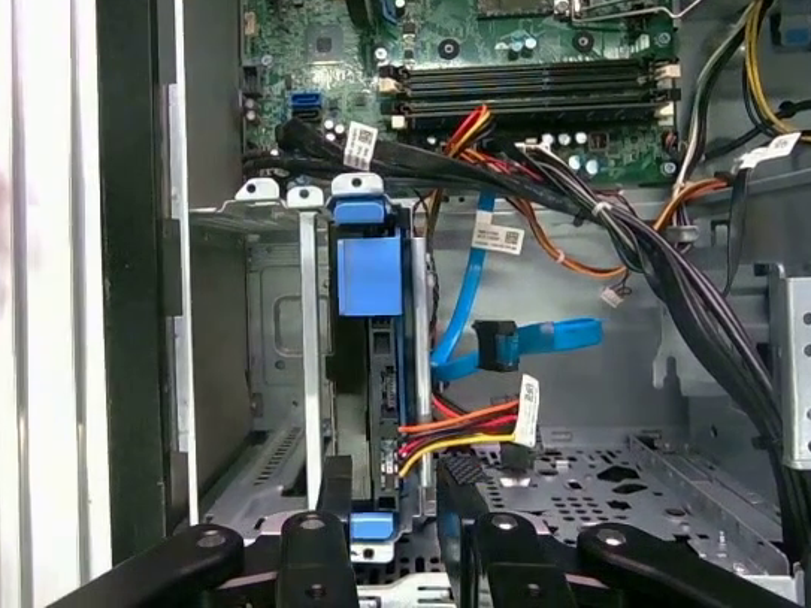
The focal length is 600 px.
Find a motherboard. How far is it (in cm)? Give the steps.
Location: (404, 9)
Edge pixels: (244, 38), (674, 38)
Span in the image = 674 − 244 = 430 px
True span ≈ 24.2 cm
Distance = focal length × true span ÷ span in the image = 600 × 24.2 ÷ 430 = 33.8 cm
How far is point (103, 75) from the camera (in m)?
0.19
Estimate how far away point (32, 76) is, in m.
0.38
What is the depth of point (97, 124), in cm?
19.0
